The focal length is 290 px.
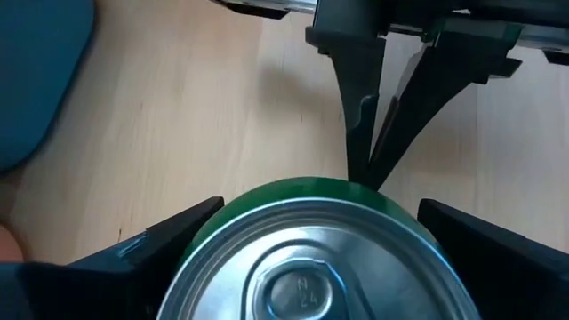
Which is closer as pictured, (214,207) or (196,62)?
(214,207)

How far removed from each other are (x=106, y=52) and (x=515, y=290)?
0.24 meters

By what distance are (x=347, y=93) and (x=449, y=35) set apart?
39 millimetres

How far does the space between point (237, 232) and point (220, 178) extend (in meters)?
0.11

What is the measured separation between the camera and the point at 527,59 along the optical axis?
17.8cm

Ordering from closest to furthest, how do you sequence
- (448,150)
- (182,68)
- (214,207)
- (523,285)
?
(523,285), (214,207), (448,150), (182,68)

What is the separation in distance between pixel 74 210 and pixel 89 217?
0.037ft

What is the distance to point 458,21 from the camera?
9.4 cm

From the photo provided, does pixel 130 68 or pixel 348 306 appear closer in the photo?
pixel 348 306

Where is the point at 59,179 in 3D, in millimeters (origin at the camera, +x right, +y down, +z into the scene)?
(-145, 10, 181)

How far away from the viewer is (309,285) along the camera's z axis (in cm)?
6.4

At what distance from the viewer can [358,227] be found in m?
0.07

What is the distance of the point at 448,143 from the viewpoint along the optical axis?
0.17 metres

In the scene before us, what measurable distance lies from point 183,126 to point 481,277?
0.17 m

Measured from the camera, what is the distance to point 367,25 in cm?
9.9

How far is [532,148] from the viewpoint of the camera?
168 millimetres

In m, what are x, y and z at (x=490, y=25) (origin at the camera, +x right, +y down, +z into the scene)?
(0.067, -0.045, 0.093)

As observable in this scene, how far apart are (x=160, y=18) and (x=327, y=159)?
0.498ft

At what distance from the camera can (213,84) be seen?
187mm

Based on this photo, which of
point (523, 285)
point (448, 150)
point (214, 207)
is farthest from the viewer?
point (448, 150)

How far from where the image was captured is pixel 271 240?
2.58 inches

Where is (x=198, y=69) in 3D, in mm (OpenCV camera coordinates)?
(-58, -62, 190)
